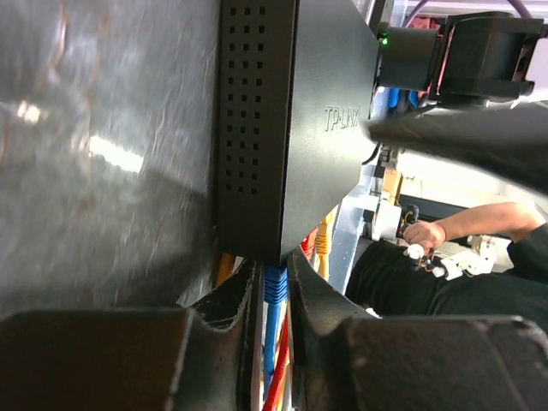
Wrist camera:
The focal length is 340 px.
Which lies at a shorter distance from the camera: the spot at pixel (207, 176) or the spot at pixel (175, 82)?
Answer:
The spot at pixel (175, 82).
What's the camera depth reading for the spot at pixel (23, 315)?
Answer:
About 3.4 cm.
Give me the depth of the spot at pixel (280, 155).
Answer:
About 10.7 cm.
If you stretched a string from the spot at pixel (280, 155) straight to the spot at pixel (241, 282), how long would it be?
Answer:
About 4.1 cm.
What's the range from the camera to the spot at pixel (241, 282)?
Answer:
About 9.6 cm.
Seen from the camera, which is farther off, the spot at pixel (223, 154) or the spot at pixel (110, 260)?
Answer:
The spot at pixel (223, 154).
